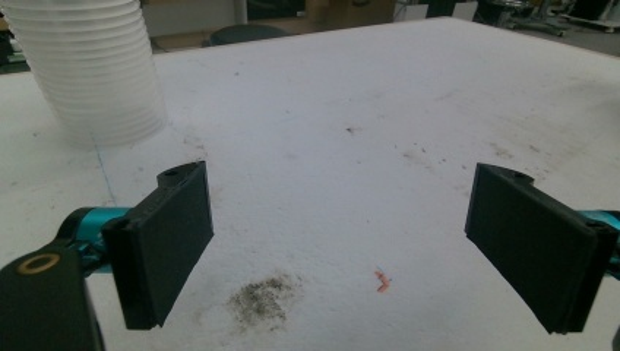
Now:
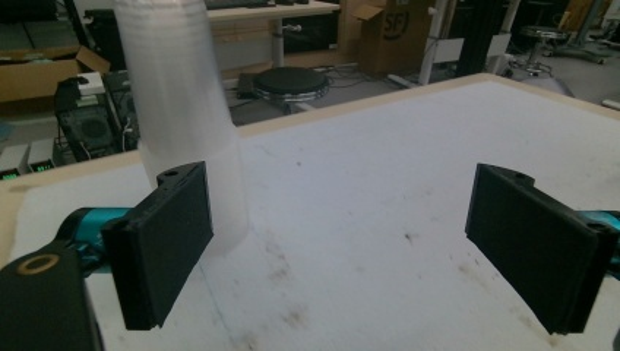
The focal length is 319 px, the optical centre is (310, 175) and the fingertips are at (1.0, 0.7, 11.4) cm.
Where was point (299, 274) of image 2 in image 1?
[217, 160]
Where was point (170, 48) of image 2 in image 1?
out of view
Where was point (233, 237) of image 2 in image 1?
[145, 130]
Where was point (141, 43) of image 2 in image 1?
out of view
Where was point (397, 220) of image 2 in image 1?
[340, 116]
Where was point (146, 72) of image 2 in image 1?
out of view
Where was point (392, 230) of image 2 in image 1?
[333, 124]
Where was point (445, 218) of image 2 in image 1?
[394, 116]
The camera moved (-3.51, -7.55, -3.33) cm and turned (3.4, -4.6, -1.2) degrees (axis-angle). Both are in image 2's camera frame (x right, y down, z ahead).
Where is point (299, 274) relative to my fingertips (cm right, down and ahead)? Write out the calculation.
Match in image 1: (217, 160)
Lens distortion: small
With the camera's turn undone = (217, 160) rotated by (-3.4, 4.6, 1.2) degrees = (244, 177)
Disparity in y = 177 - 274 = -97 px
Pixels from centre = 177 - 175 = 2 px
Depth = (focal length · move down - pixels from centre · move ahead) / disparity = (319 · (-7.55) - 2 · (-3.33)) / (-97) = (-2408.45 - (-6.66)) / (-97) = -2401.79 / (-97) = 24.8 cm
Right of the camera = (x - centre x) · depth / focal length = (299 - 310) · 24.8 / 319 = -0.9 cm
Down from the camera = (y - centre y) · depth / focal length = (274 - 175) · 24.8 / 319 = 7.7 cm
From the fingertips = (right, down, depth) - fingertips = (-0.9, 7.7, 24.8) - (1.0, 0.7, 11.4) = (-1.9, 7.0, 13.4) cm
Between the fingers? no
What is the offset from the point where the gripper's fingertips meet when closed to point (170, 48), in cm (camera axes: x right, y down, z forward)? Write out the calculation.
Match in image 1: out of view, so can't triangulate
Depth ≈ 17.5 cm
Right of the camera = (x - centre x) · depth / focal length = (170 - 310) · 17.5 / 319 = -7.7 cm
Down from the camera = (y - centre y) · depth / focal length = (48 - 175) · 17.5 / 319 = -7.0 cm
From the fingertips = (right, down, depth) - fingertips = (-7.7, -7.0, 17.5) - (1.0, 0.7, 11.4) = (-8.7, -7.7, 6.1) cm
Between the fingers? no
